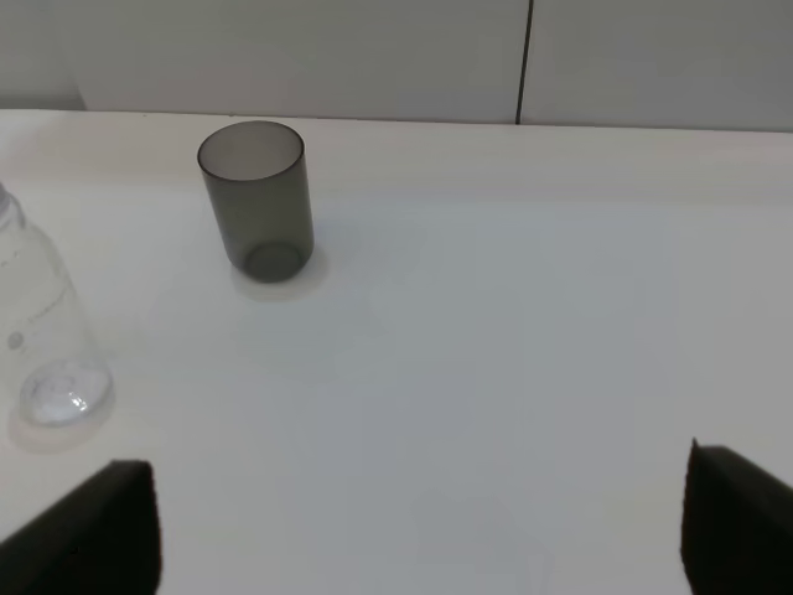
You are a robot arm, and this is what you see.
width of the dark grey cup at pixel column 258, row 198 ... 6 cm
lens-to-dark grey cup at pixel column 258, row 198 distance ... 46 cm
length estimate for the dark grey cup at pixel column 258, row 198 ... 11 cm
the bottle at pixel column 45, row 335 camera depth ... 40 cm
